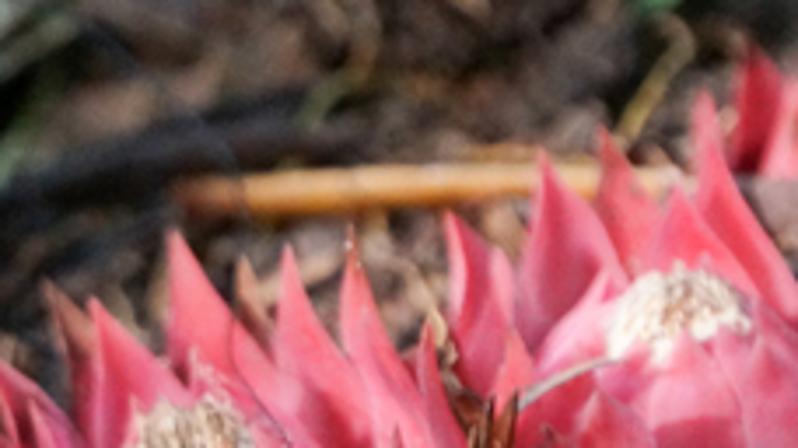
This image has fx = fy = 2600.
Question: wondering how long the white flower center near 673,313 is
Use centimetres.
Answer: 1.4

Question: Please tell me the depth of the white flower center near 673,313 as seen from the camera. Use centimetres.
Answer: 26.3

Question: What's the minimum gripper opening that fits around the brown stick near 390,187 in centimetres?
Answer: 0.6

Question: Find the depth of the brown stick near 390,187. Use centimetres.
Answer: 36.4

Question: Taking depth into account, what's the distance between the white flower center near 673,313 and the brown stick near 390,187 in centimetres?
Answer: 10.5

